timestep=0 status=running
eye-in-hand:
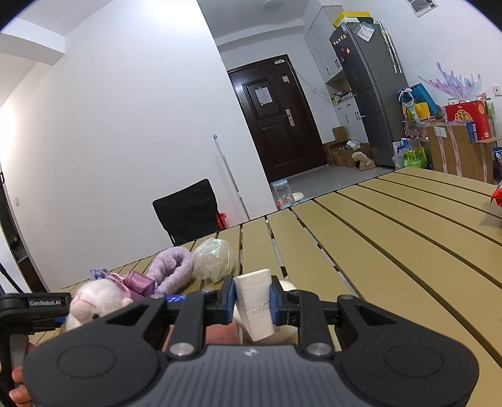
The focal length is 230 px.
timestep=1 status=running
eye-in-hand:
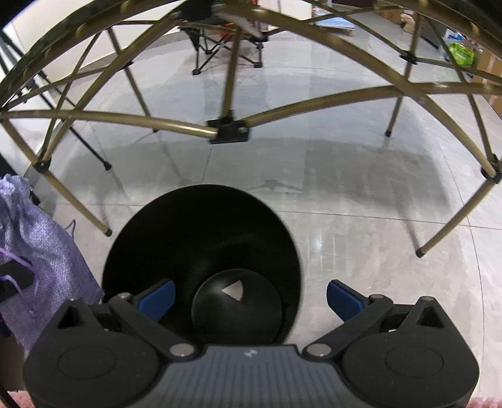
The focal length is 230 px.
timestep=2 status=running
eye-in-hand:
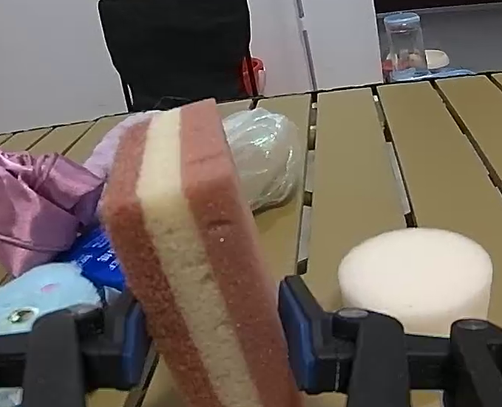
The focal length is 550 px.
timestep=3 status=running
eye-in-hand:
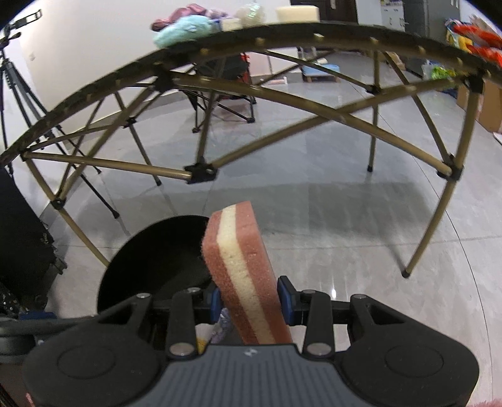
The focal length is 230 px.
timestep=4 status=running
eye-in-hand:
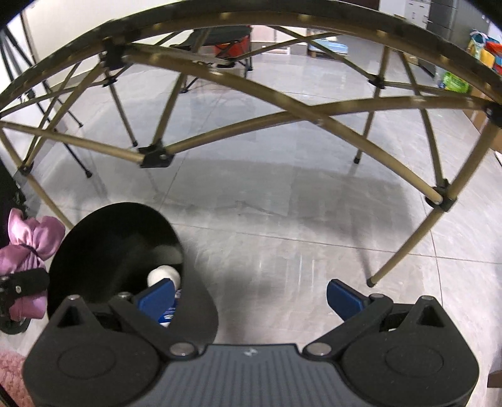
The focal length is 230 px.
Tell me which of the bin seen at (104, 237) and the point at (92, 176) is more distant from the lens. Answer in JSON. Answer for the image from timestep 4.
{"answer": "point at (92, 176)"}
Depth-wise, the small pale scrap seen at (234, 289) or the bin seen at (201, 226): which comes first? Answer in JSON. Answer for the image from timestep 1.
{"answer": "bin"}
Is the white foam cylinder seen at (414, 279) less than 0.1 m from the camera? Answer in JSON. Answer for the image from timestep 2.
{"answer": false}
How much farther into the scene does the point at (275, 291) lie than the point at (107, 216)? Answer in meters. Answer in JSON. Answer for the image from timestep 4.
{"answer_m": 0.202}
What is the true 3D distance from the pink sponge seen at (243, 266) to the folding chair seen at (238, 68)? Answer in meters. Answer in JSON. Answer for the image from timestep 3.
{"answer_m": 1.331}
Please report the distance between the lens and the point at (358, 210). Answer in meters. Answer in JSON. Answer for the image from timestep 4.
{"answer_m": 0.608}
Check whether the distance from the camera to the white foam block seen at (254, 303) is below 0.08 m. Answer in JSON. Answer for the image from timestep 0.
{"answer": false}
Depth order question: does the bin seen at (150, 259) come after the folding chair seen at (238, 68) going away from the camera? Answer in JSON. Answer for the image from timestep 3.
{"answer": false}
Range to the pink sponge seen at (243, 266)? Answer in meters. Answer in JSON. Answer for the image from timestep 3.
{"answer_m": 0.111}
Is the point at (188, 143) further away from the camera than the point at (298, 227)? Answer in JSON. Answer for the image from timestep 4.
{"answer": false}
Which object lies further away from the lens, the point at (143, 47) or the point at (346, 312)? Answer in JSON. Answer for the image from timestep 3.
{"answer": "point at (143, 47)"}
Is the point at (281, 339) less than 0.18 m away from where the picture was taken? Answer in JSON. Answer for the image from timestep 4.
{"answer": false}
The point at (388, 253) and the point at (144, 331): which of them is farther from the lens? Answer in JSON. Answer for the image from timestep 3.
{"answer": "point at (388, 253)"}
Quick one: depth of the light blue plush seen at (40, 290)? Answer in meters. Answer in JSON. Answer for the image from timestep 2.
{"answer_m": 0.221}
